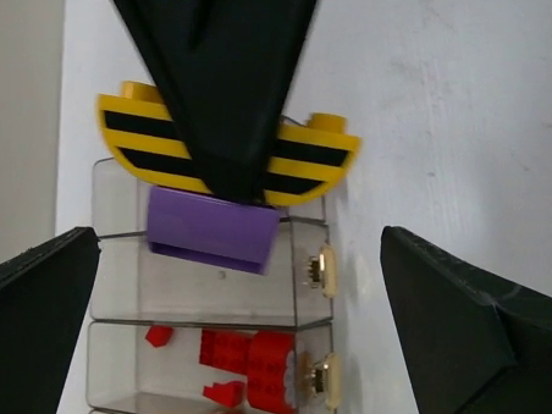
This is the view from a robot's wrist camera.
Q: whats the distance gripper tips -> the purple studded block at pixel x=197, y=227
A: 1.2 in.
